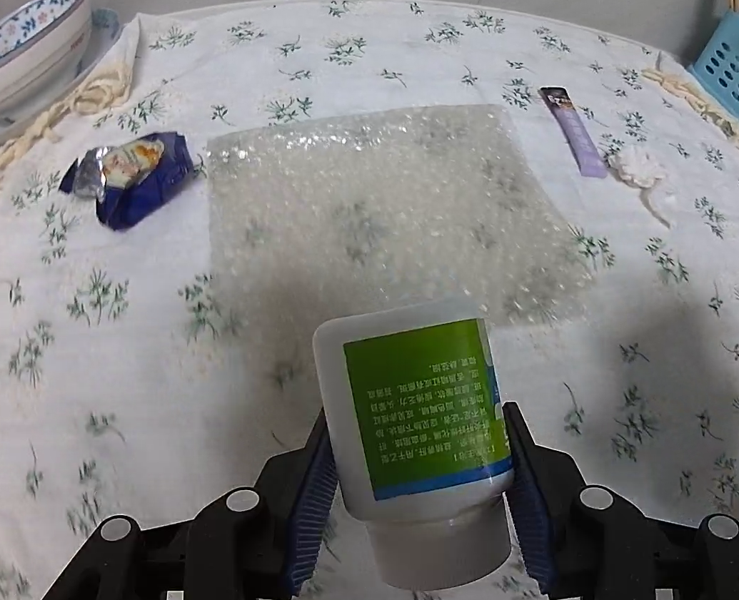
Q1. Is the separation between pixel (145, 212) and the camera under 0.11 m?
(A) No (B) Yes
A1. A

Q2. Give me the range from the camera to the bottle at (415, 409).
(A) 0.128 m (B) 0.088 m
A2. B

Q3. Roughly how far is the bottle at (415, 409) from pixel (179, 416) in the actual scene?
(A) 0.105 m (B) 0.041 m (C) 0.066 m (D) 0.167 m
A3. D

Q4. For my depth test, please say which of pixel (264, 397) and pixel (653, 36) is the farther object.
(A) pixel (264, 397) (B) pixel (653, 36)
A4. B

